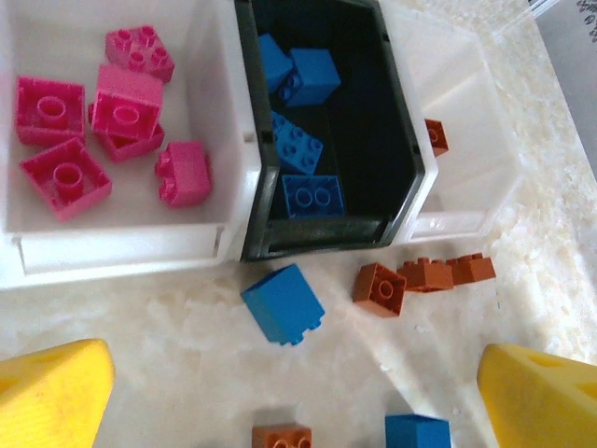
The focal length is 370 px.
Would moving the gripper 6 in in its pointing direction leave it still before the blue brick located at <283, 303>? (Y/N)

N

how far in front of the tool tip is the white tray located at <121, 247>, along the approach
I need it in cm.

8.9 cm.

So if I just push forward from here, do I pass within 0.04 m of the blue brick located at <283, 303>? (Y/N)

N

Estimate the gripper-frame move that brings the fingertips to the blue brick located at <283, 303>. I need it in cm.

The gripper should go 0.7 cm to the left, 6.8 cm down and 11.1 cm forward.

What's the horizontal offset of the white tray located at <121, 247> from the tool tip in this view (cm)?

Estimate: 8.6 cm to the left.

